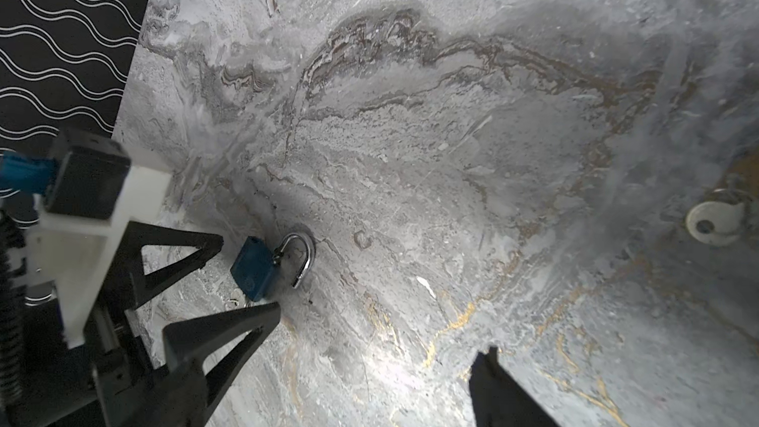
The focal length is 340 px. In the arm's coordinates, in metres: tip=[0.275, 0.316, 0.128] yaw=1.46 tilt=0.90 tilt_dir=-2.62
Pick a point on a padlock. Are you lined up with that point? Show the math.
Padlock: at (255, 268)
Going straight down, the gripper lands at: (460, 320)
Offset right in the image ~ -0.155 m
Offset up in the image ~ 0.025 m
Image right, in the arm's axes = (cos(yaw), sin(yaw)) = (cos(1.46), sin(1.46)) = (0.111, 0.994)
Image up, in the arm's axes = (-sin(yaw), cos(yaw)) = (-0.994, 0.111)
Move = offset right * image right + offset up * image up = -0.155 * (0.111, 0.994) + 0.025 * (-0.994, 0.111) = (-0.042, -0.151) m
Target = tip + move = (0.275, 0.316) + (-0.042, -0.151) = (0.233, 0.165) m
Distance to move = sqrt((-0.042)**2 + (-0.151)**2) = 0.157 m
Lined up (within 0.02 m)? 0.157 >= 0.02, so no
